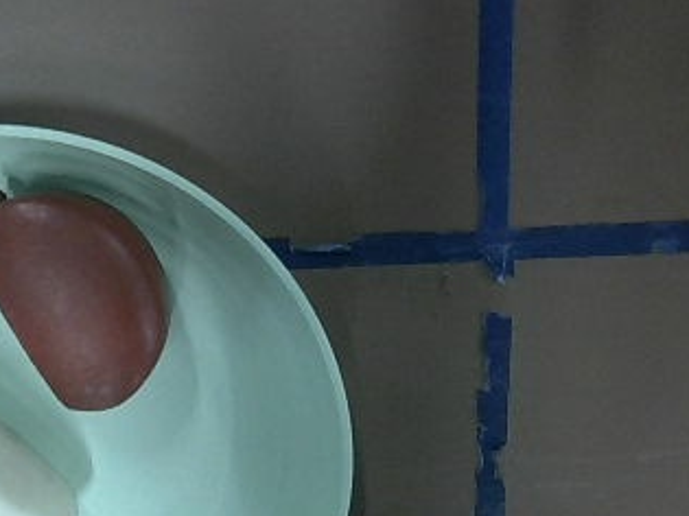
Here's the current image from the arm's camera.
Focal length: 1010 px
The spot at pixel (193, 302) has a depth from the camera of 302 millimeters.
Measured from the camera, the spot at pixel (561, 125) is 315 millimeters away.
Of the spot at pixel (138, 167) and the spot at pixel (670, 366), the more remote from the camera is the spot at pixel (670, 366).
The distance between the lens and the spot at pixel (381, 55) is 304 millimeters.
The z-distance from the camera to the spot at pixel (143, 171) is 277 millimeters.
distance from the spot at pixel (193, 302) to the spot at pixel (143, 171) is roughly 46 millimeters
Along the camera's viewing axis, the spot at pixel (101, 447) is 310 millimeters out.
